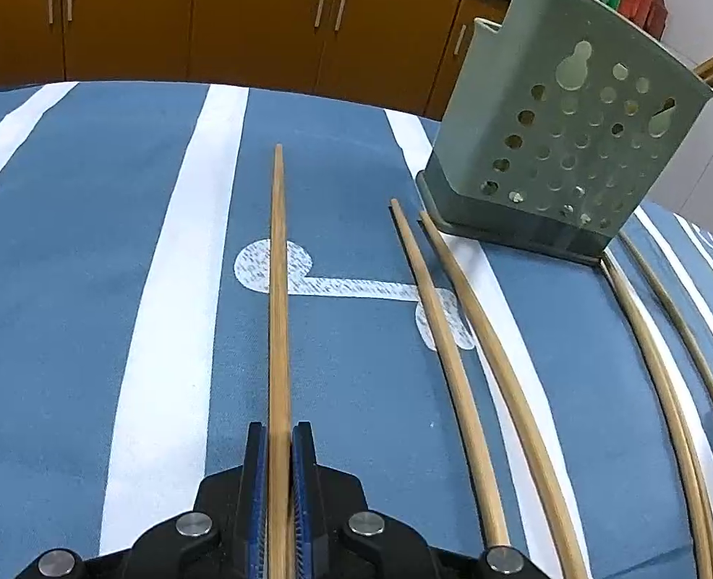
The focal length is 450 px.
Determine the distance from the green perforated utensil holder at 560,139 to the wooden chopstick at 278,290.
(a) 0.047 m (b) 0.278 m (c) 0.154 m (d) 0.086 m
(c) 0.154 m
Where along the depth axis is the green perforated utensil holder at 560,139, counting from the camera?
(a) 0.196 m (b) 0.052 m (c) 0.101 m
(a) 0.196 m
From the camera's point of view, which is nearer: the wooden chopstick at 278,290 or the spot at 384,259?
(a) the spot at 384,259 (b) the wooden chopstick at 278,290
(b) the wooden chopstick at 278,290
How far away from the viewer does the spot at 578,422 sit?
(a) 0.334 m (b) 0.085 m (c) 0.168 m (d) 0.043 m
(c) 0.168 m
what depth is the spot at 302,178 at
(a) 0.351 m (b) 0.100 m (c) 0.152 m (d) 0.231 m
(d) 0.231 m
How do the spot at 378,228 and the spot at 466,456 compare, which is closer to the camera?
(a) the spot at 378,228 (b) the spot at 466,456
(b) the spot at 466,456
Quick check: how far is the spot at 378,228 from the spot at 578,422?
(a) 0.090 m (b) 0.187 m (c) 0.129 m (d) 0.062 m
(c) 0.129 m
